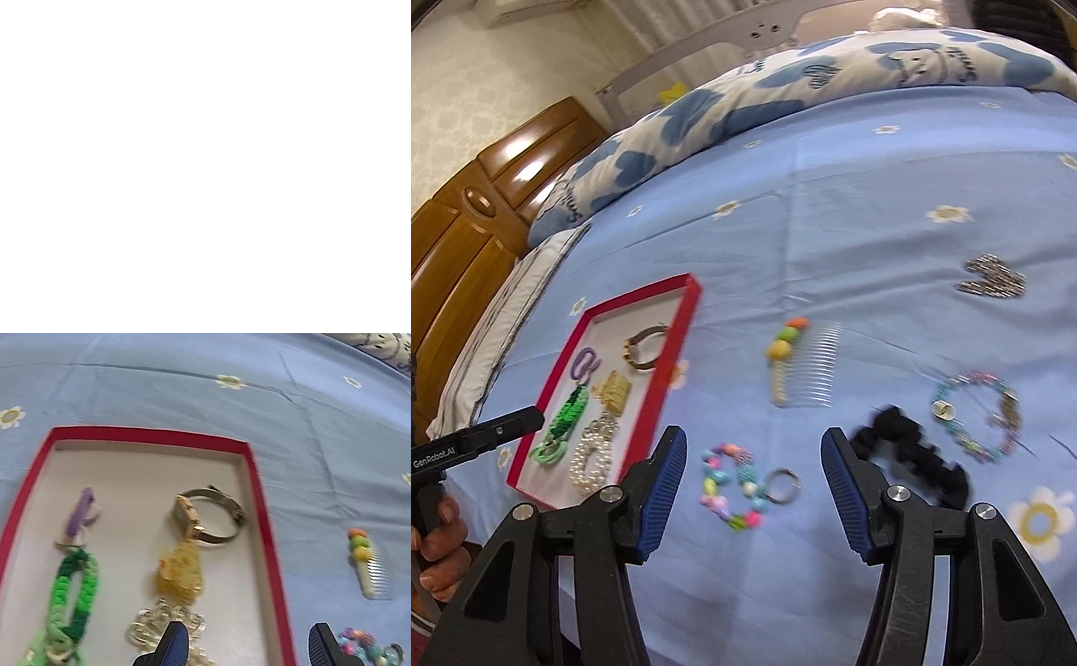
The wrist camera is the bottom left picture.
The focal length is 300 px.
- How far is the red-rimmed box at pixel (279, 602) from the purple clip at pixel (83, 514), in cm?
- approx 16.8 centimeters
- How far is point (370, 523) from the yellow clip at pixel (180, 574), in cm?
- approx 23.9 centimeters
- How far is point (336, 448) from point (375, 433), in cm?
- approx 14.0 centimeters
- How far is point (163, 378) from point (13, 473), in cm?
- approx 24.9 centimeters
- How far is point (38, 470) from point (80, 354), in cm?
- approx 28.8 centimeters
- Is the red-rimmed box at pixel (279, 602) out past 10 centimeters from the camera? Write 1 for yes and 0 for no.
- 1
